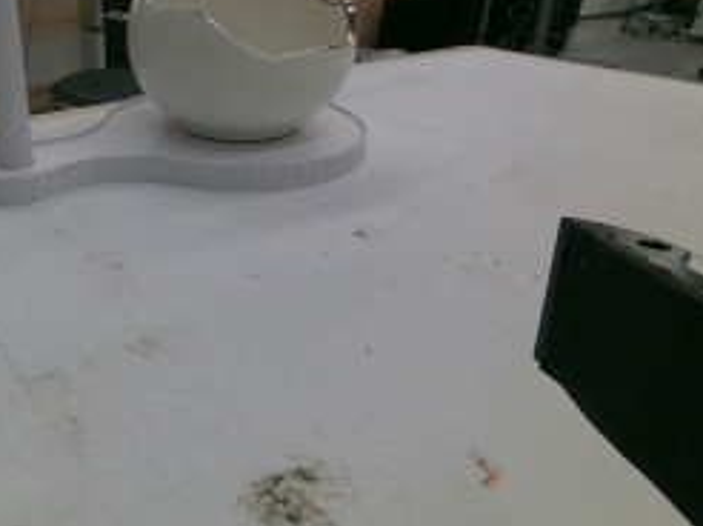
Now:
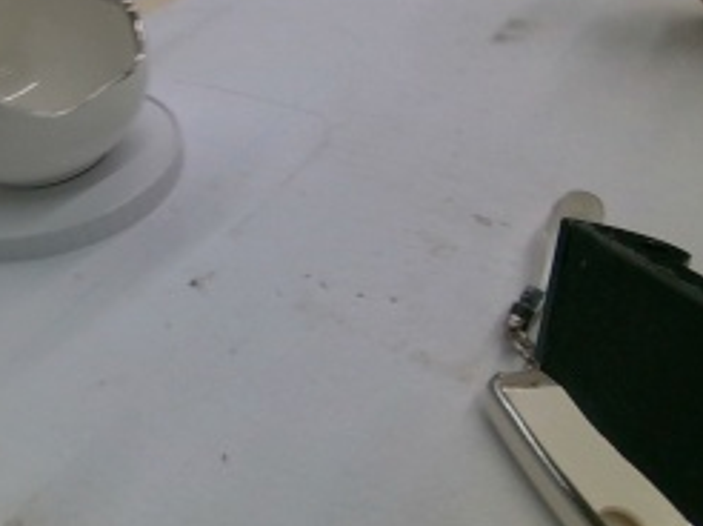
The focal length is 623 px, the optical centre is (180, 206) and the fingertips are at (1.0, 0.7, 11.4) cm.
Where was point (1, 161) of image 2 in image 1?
[204, 99]
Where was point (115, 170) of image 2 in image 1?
[297, 144]
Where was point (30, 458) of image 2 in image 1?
[173, 306]
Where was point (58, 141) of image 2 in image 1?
[259, 89]
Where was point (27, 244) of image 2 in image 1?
[206, 172]
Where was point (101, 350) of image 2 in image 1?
[258, 255]
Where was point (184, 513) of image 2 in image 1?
[317, 376]
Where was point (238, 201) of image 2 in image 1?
[414, 192]
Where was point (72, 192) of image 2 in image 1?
[254, 150]
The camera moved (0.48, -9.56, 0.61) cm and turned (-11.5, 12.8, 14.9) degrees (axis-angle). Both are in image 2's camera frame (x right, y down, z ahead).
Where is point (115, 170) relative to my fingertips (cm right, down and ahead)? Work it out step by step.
In image 1: (297, 144)
Lens distortion: small
Corrected for the turn = (297, 144) rotated by (11.5, -12.8, -14.9) degrees = (123, 5)
Shift in y = 5 − 170 = -165 px
Pixels from centre = 5 − 206 = -201 px
Depth = (focal length × move down − pixels from centre × move ahead) / shift = (623 × (-9.56) − (-201) × 0.61) / (-165) = (-5955.88 − (-122.61)) / (-165) = -5833.27 / (-165) = 35.4 cm
Right of the camera = (x − centre x) × depth / focal length = (115 − 180) × 35.4 / 623 = -3.7 cm
Down from the camera = (y − centre y) × depth / focal length = (170 − 206) × 35.4 / 623 = -2.0 cm
From the fingertips = (right, down, depth) − fingertips = (-3.7, -2.0, 35.4) − (1.0, 0.7, 11.4) = (-4.7, -2.7, 24.0) cm
Would closing now pinch that exact spot? no
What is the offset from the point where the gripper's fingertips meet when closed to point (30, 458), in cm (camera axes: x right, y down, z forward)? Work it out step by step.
In image 1: (173, 306)
Lens distortion: small
Corrected for the turn = (173, 306) rotated by (11.5, -12.8, -14.9) degrees = (43, 199)
Shift in y = 199 − 458 = -259 px
Pixels from centre = 199 − 206 = -7 px
Depth = (focal length × move down − pixels from centre × move ahead) / shift = (623 × (-9.56) − (-7) × 0.61) / (-259) = (-5955.88 − (-4.27)) / (-259) = -5951.61 / (-259) = 23.0 cm
Right of the camera = (x − centre x) × depth / focal length = (30 − 180) × 23.0 / 623 = -5.5 cm
Down from the camera = (y − centre y) × depth / focal length = (458 − 206) × 23.0 / 623 = 9.3 cm
From the fingertips = (right, down, depth) − fingertips = (-5.5, 9.3, 23.0) − (1.0, 0.7, 11.4) = (-6.5, 8.6, 11.6) cm
Would closing now pinch that exact spot? no
